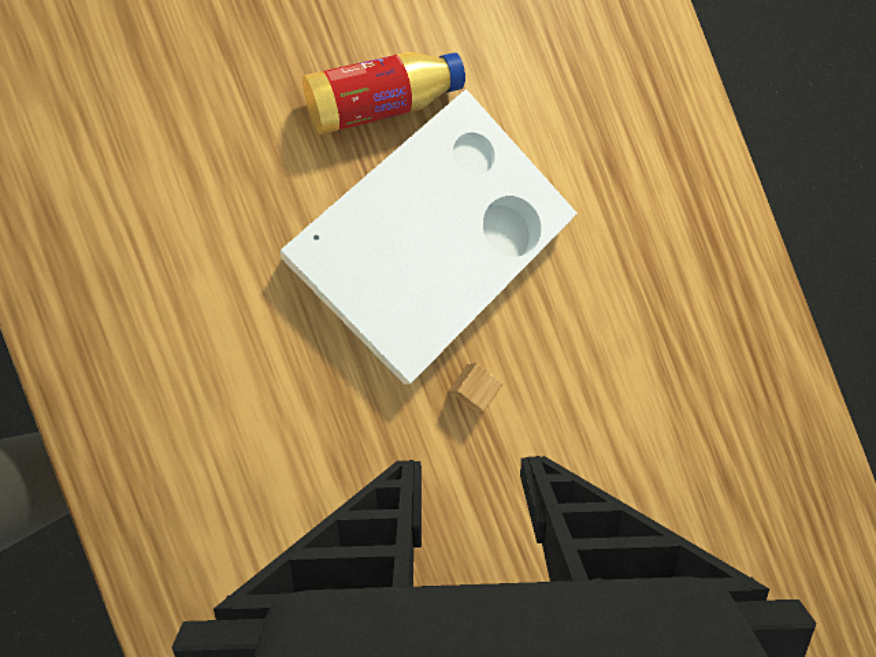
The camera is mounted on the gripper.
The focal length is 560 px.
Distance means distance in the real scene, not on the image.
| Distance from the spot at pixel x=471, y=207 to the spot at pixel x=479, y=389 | 15.3 cm |
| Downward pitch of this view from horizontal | 75° |
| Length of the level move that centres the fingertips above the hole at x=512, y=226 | 20.3 cm |
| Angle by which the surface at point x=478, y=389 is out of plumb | 90° |
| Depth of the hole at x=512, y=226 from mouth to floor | 2.7 cm |
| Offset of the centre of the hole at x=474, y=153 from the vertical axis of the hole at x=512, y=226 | 7.0 cm |
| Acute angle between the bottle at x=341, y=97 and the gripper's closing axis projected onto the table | 19° |
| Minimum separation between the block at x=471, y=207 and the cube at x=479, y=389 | 2.8 cm |
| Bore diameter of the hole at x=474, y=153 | 3.8 cm |
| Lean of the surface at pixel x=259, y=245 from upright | 90° |
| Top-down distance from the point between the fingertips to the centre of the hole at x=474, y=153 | 23.7 cm |
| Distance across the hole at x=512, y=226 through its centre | 5.4 cm |
